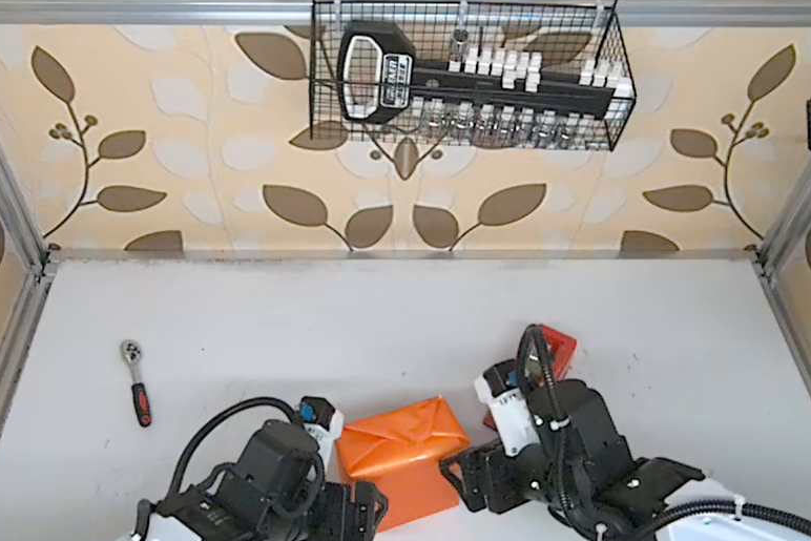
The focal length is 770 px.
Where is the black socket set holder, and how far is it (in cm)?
(378, 73), 85.2 cm
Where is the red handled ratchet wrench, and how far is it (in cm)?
(131, 352), 108.8 cm
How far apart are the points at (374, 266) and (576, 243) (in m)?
0.328
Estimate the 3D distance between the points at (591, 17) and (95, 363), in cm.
79.8
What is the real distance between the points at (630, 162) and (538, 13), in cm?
31.1
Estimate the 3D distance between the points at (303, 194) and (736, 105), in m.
0.620
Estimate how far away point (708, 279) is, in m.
1.194
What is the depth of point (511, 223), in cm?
121.6
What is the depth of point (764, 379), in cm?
107.8
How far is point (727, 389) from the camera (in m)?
1.065
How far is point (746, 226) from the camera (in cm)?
121.8
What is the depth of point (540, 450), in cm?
70.4
